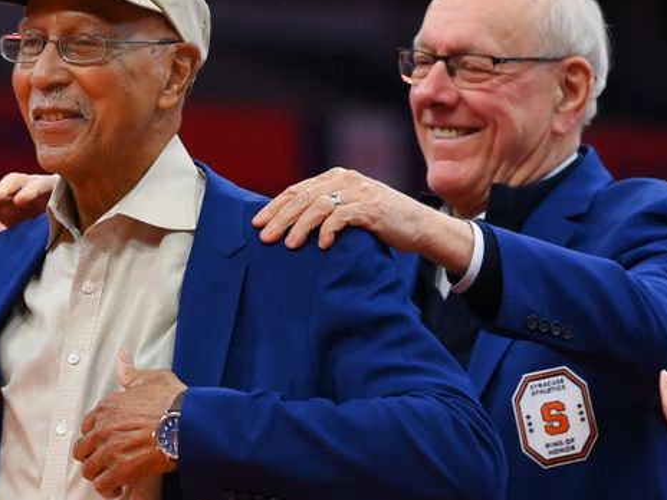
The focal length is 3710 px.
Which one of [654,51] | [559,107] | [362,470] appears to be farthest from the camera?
[654,51]

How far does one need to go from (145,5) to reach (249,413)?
2.24ft

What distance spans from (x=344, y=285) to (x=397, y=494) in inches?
15.5

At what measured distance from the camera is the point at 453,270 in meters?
5.48

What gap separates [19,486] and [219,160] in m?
16.3

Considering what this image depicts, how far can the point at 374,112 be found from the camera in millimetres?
24138

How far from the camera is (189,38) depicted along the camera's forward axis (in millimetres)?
5193

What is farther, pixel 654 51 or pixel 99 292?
pixel 654 51

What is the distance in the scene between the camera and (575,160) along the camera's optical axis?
6529 mm

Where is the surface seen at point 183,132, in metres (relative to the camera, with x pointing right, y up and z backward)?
(-0.84, 0.65, -20.68)

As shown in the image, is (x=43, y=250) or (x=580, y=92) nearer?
(x=43, y=250)

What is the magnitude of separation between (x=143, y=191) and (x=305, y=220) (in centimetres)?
29

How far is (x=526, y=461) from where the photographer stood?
19.0 feet

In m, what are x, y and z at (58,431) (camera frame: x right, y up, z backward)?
(-0.37, -0.24, -4.93)

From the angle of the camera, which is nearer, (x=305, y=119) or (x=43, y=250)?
(x=43, y=250)

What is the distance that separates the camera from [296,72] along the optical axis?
1110 inches

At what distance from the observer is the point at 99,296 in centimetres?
509

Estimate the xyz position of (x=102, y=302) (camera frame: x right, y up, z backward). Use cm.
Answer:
(-32, -7, -508)

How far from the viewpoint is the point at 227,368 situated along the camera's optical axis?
16.1 feet

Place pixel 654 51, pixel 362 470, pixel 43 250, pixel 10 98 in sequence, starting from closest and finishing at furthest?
pixel 362 470, pixel 43 250, pixel 10 98, pixel 654 51

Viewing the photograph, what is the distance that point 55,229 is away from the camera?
5368 millimetres

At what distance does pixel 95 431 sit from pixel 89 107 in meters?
0.59

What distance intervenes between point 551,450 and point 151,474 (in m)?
1.27
